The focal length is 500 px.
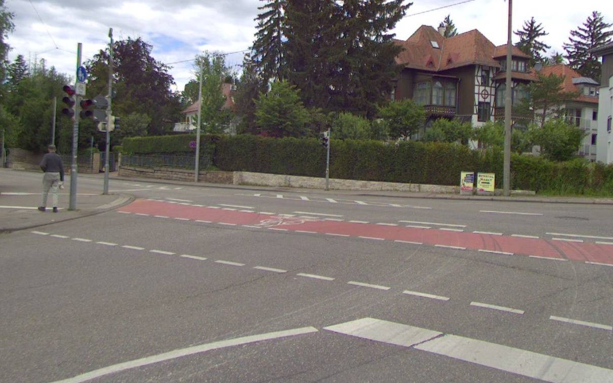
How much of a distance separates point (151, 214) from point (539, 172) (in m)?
20.7

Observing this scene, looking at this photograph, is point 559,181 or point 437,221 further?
point 559,181

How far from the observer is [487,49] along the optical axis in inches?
2101

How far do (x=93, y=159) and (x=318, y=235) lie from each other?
44.7 meters

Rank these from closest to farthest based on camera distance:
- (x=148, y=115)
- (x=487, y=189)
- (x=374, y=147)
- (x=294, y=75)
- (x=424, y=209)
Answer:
(x=424, y=209) < (x=487, y=189) < (x=374, y=147) < (x=294, y=75) < (x=148, y=115)

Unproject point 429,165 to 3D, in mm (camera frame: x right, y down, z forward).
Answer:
(6625, -1366, 27328)

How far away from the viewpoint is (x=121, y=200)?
1465cm

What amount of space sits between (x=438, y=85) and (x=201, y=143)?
2883cm

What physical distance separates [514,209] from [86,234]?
36.7 feet

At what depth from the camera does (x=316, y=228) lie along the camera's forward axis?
9976 mm

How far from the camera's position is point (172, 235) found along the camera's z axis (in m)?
8.86

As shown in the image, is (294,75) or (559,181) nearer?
(559,181)

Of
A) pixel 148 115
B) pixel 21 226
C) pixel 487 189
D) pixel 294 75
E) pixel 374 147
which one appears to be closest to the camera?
pixel 21 226

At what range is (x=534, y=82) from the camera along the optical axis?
45.3 m

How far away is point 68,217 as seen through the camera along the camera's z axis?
11119 mm

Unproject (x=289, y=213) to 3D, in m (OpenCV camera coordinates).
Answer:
(-0.44, 0.52, 12.23)

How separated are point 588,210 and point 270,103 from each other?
2270cm

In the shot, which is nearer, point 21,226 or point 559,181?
point 21,226

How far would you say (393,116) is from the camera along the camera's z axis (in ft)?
123

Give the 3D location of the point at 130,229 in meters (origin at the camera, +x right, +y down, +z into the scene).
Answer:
(-3.46, 0.72, 9.70)

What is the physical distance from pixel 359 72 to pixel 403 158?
633 inches

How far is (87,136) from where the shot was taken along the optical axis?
4989 cm

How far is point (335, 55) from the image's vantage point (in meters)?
39.4
